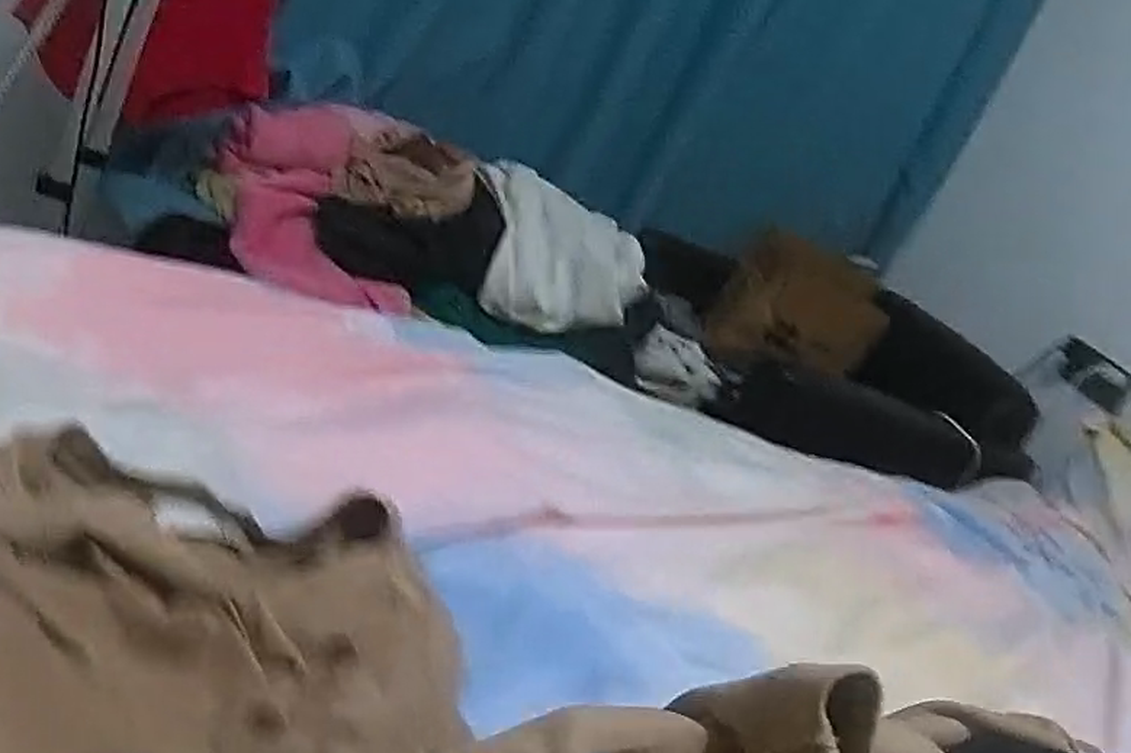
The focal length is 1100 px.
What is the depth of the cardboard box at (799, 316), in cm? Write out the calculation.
True span: about 32.9 cm
Opposite edges: (730, 282), (870, 352)
Span in the image = sqrt((870 - 730)^2 + (352 - 282)^2) = 157 px
Depth = focal length * true span / span in the image = 1100 * 32.9 / 157 = 230.5 cm
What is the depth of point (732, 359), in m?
2.135
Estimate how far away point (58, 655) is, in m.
0.498
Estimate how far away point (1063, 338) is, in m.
2.073
